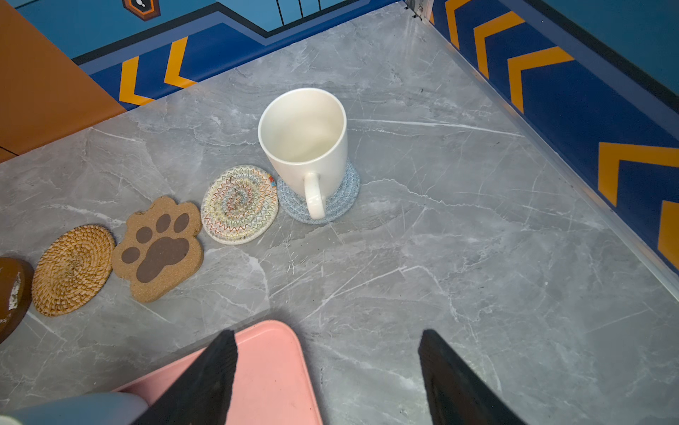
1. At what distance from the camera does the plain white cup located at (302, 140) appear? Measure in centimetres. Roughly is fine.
27
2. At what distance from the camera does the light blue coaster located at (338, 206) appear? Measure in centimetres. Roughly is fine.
29
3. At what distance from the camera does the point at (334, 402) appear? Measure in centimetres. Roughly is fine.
22
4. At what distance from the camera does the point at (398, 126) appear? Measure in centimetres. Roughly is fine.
34
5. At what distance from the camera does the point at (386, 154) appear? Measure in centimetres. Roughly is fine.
32
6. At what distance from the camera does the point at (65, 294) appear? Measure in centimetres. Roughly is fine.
29
